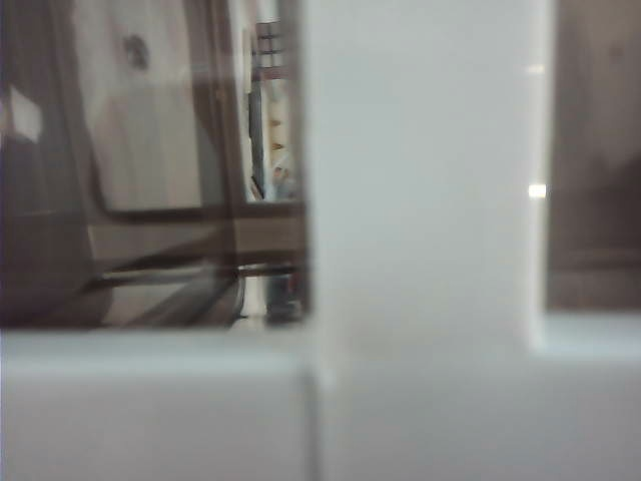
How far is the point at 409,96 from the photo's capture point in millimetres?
42
